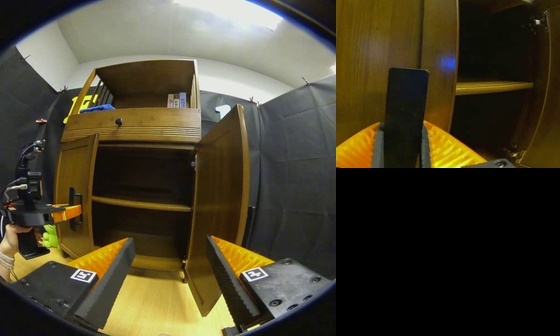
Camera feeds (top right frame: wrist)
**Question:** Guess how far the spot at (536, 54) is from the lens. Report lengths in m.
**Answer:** It's 0.400 m away.

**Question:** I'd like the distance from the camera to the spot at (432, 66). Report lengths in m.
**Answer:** That's 0.168 m.

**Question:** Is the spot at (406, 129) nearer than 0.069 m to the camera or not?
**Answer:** No

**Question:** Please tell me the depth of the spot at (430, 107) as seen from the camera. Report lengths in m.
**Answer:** Roughly 0.174 m.

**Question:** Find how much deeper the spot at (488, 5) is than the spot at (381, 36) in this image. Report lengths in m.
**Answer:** Around 0.262 m deeper.

